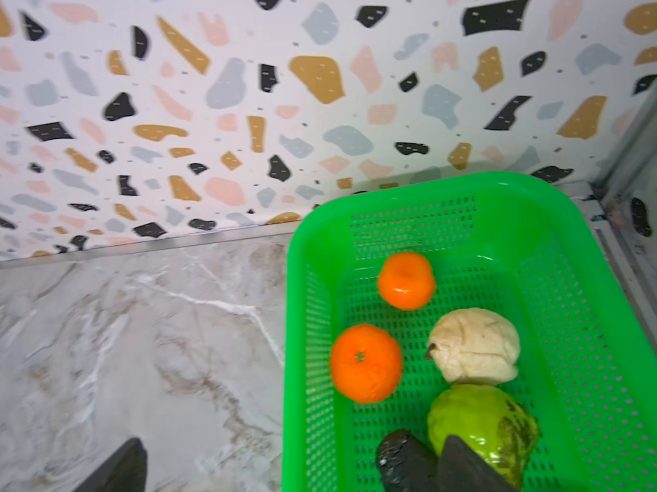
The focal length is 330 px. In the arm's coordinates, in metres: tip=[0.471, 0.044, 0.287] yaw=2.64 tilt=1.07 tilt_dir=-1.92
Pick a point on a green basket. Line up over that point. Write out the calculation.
Green basket: pixel (622, 481)
Spot straight below the gripper: (366, 488)
Gap right in the picture ≈ 0.187 m
Gap up in the picture ≈ 0.004 m
Picture right, in the arm's axes = (cos(yaw), sin(yaw)) = (cos(2.64), sin(2.64)) = (-0.877, 0.481)
Picture up, in the arm's axes = (-sin(yaw), cos(yaw)) = (-0.481, -0.877)
Move = gap right * picture right + gap up * picture up = 0.187 * (-0.877, 0.481) + 0.004 * (-0.481, -0.877) = (-0.166, 0.086) m
Goal = tip + move = (0.471, 0.044) + (-0.166, 0.086) = (0.305, 0.130) m
Distance to move = sqrt((-0.166)^2 + 0.086^2) = 0.187 m
Already lined up (within 0.02 m)? 0.187 >= 0.02, so no
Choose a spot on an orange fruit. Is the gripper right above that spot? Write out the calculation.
Orange fruit: pixel (367, 352)
Spot straight below the gripper: (366, 488)
Gap right in the picture ≈ 0.017 m
Gap up in the picture ≈ 0.103 m
Picture right, in the arm's axes = (cos(yaw), sin(yaw)) = (cos(2.64), sin(2.64)) = (-0.877, 0.481)
Picture up, in the arm's axes = (-sin(yaw), cos(yaw)) = (-0.481, -0.877)
Move = gap right * picture right + gap up * picture up = 0.017 * (-0.877, 0.481) + 0.103 * (-0.481, -0.877) = (-0.064, -0.082) m
Goal = tip + move = (0.471, 0.044) + (-0.064, -0.082) = (0.407, -0.038) m
Distance to move = sqrt((-0.064)^2 + (-0.082)^2) = 0.104 m
Lined up (within 0.02 m)? 0.104 >= 0.02, so no
